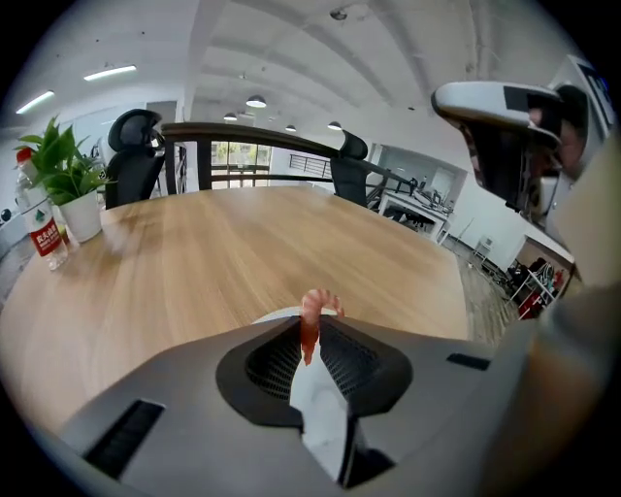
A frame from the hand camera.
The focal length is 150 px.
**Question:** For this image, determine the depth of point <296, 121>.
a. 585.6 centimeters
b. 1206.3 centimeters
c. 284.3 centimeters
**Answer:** a

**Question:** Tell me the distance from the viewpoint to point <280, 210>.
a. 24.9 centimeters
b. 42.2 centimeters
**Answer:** b

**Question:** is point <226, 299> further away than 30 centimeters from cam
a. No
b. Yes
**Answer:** a

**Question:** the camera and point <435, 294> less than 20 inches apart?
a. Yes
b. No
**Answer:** a

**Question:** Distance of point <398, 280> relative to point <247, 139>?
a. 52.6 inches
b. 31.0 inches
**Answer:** b

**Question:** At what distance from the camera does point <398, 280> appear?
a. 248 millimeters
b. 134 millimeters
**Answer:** a

